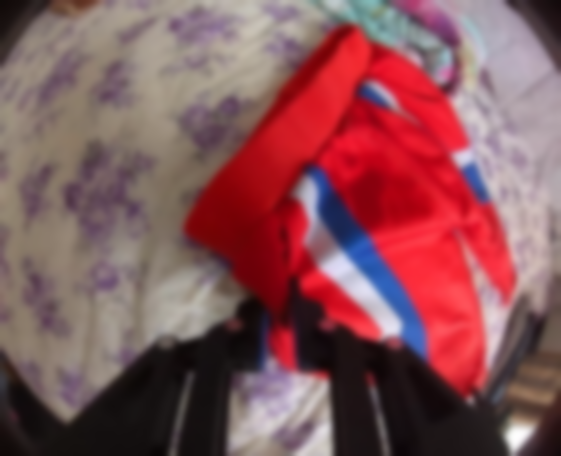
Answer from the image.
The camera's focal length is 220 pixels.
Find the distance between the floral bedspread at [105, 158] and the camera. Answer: 9.8 cm
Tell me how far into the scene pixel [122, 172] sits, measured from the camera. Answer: 10.2 cm
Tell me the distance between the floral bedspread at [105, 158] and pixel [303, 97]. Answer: 13.3 cm
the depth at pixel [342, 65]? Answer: 12.9 cm
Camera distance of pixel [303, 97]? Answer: 12.0 cm
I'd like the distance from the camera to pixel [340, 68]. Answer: 12.9 cm
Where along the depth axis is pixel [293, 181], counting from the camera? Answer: 12.2 cm
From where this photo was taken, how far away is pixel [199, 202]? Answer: 11.0 cm
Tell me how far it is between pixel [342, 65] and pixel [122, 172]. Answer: 17.5 cm
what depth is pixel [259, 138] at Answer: 11.6 cm
